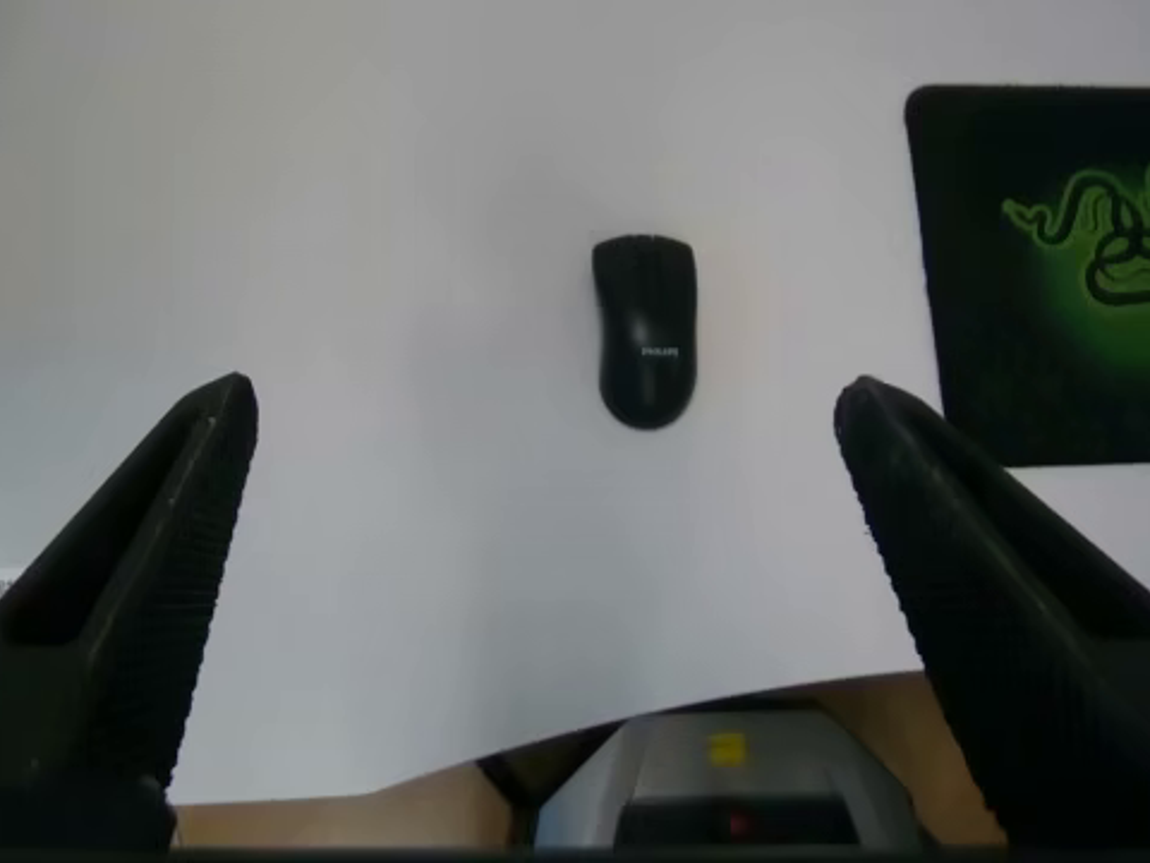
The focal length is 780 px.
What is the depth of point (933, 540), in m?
0.093
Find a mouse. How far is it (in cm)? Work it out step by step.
Position in the image: (640, 264)
Edges: (644, 236), (644, 427)
Span in pixels = 427 - 236 = 191 px
True span ~ 10.8 cm
Depth = focal length * true span / span in pixels = 780 * 10.8 / 191 = 44.1 cm
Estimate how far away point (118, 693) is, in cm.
7.3
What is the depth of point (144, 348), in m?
0.434
